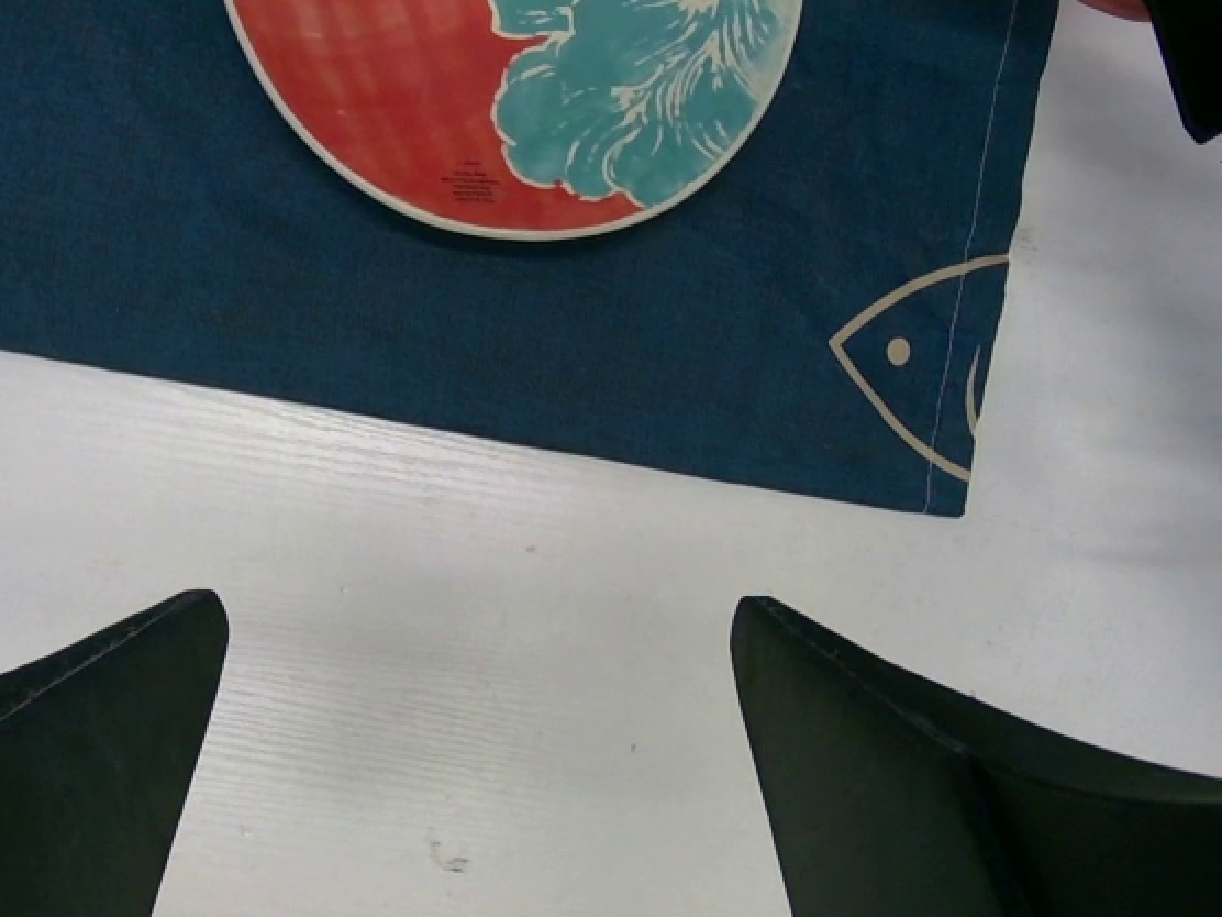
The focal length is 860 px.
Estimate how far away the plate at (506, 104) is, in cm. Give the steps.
Physical size: about 17.9 cm
Edges: (278, 105), (768, 105)
Size in pixels = 768 - 278 = 490 px
Depth = focal length * physical size / size in pixels = 860 * 17.9 / 490 = 31.4 cm
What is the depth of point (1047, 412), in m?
0.37
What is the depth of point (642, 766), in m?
0.35
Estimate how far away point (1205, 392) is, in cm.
38.3
